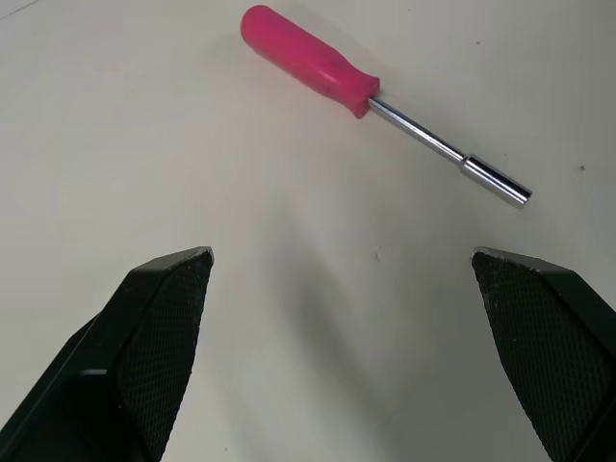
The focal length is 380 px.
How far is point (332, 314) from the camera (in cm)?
15.9
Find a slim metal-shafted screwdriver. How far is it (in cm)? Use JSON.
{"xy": [270, 34], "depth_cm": 19.9}
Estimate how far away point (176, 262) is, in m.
0.079
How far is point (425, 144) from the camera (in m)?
0.184
